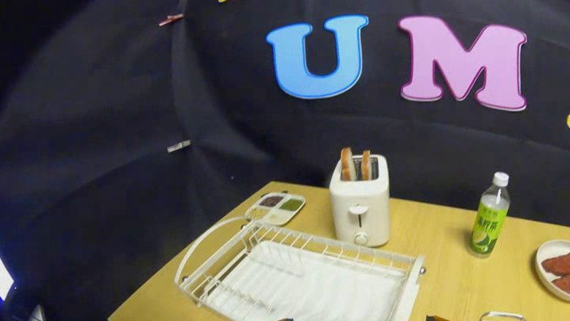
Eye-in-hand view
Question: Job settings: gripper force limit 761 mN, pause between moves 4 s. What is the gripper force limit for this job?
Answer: The gripper force limit is 761 mN.

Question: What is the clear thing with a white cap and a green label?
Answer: A plastic drink bottle

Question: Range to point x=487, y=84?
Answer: ~0.506 m

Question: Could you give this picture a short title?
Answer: Kitchen items against a black backdrop

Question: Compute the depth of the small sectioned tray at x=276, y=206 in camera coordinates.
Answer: ~0.745 m

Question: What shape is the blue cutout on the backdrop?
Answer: The letter U

